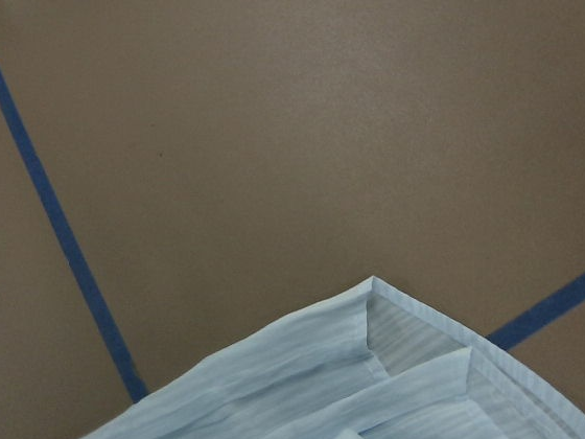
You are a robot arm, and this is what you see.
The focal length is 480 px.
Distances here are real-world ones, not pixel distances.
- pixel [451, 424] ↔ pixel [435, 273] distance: 2.7 inches
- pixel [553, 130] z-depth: 9.6 inches
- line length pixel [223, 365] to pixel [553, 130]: 8.1 inches
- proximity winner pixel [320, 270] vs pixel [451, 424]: pixel [451, 424]
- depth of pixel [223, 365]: 9.6 inches
